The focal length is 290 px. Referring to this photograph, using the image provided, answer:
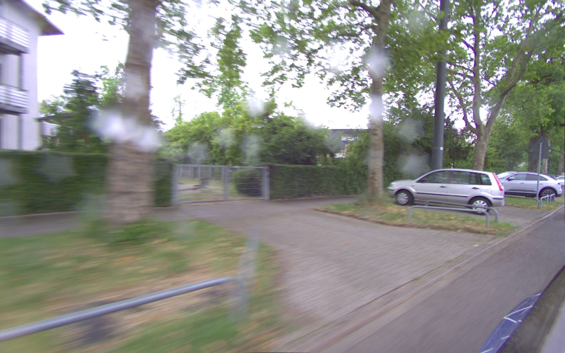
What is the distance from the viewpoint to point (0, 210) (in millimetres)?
6505

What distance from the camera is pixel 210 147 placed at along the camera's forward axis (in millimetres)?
25217

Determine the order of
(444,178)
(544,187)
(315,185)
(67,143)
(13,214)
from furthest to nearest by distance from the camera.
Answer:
1. (544,187)
2. (315,185)
3. (444,178)
4. (67,143)
5. (13,214)

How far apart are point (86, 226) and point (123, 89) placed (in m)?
2.17

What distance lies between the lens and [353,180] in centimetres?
1491

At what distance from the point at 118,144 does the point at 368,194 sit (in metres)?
7.53

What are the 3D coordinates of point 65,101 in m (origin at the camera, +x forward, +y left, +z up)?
(8.87, 6.48, 2.09)

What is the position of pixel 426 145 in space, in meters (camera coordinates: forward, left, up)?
(19.86, -10.05, 1.79)

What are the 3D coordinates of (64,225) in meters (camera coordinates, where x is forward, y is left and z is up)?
(4.61, 3.39, -0.79)

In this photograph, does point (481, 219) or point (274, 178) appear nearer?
point (481, 219)

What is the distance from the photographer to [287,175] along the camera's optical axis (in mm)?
11944

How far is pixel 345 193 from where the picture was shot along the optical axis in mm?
14380

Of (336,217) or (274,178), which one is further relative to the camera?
(274,178)

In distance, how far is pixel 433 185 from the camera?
431 inches

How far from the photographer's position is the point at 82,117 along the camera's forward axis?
8277mm

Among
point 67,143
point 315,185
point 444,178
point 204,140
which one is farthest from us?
point 204,140

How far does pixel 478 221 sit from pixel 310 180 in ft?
21.1

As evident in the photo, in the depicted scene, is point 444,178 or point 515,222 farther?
point 444,178

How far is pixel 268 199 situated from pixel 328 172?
359cm

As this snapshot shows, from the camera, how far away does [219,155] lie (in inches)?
871

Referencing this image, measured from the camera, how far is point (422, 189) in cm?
1177

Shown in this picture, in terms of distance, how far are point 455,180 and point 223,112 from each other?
47.1ft

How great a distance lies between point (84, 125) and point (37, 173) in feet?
5.64
